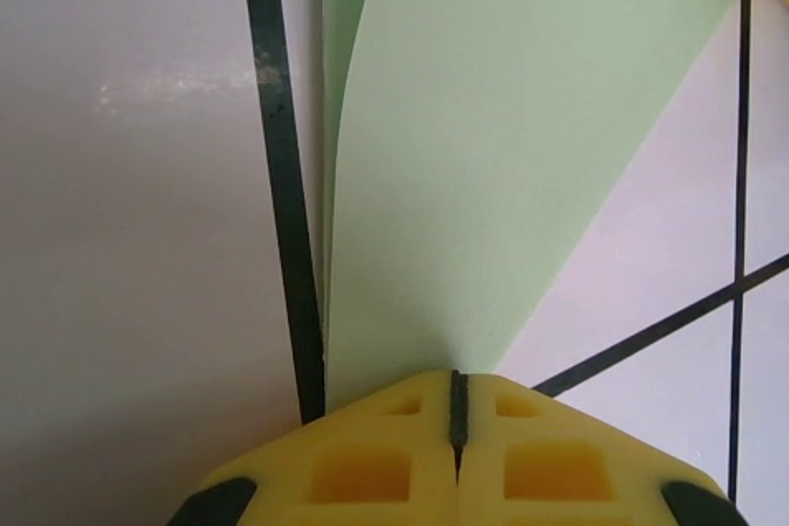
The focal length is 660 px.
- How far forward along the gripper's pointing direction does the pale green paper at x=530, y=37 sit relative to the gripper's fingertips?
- Estimated 1.0 inches.
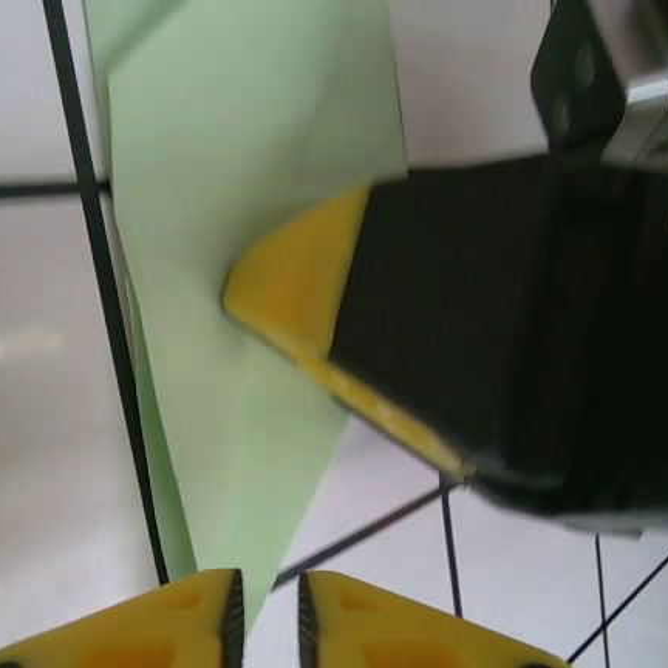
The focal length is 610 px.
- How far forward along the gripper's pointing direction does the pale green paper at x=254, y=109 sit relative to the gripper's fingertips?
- Estimated 3.7 inches.
